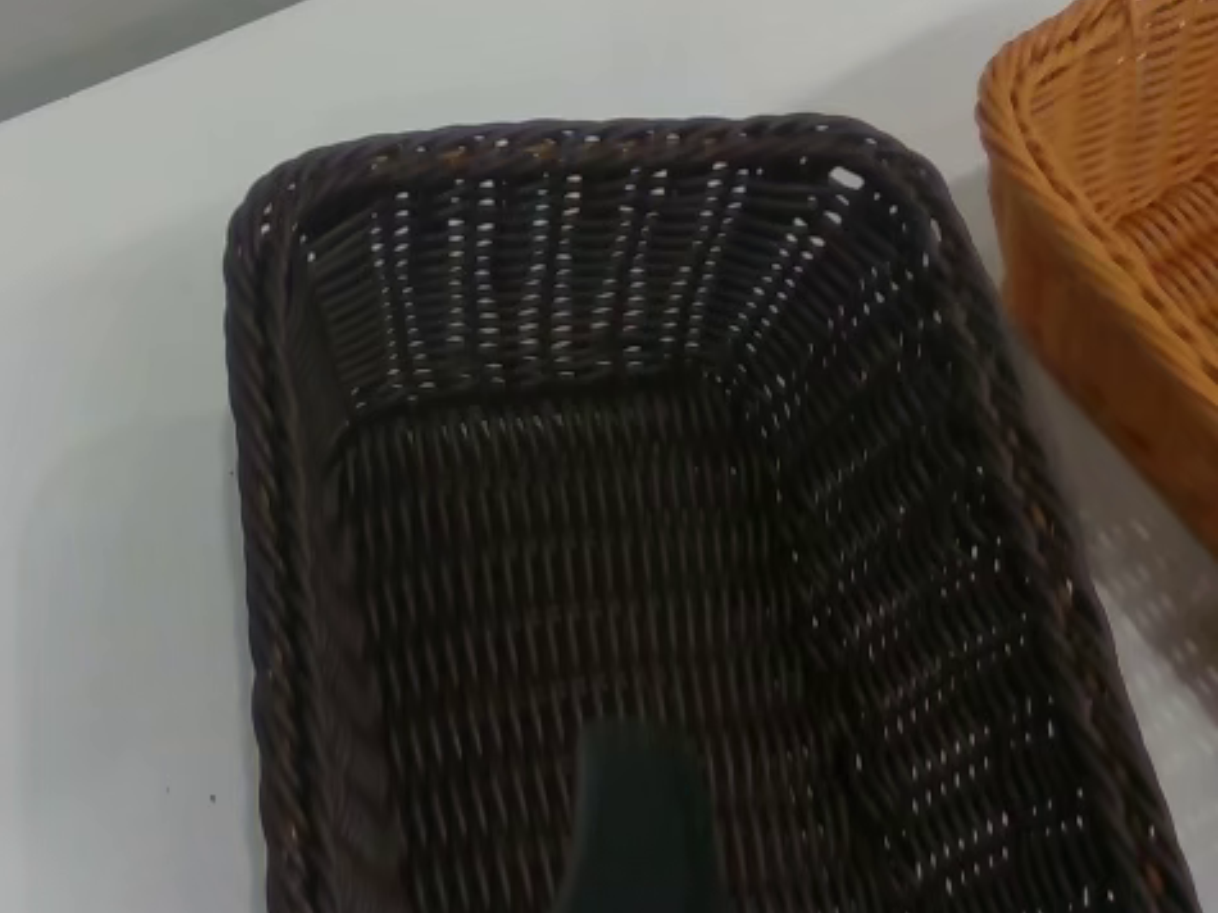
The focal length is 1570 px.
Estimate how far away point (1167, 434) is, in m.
0.470
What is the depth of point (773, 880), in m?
0.441
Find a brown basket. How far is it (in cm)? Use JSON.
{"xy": [1119, 185], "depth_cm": 53.4}
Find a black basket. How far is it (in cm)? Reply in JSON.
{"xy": [603, 493], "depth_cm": 49.9}
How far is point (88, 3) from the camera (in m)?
0.650
